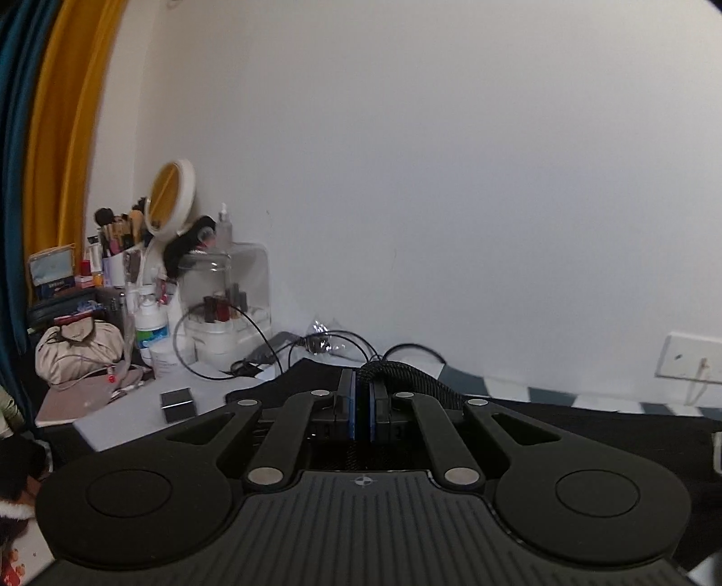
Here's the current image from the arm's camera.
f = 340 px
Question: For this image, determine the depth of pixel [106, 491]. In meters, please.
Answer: 0.044 m

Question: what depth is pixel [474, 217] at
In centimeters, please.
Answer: 55.7 cm

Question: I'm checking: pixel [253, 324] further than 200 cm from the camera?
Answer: nope

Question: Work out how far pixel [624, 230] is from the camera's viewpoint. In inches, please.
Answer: 17.6 in

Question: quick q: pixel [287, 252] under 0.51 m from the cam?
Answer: nope

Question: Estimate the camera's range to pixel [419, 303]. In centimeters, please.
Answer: 64.6 cm

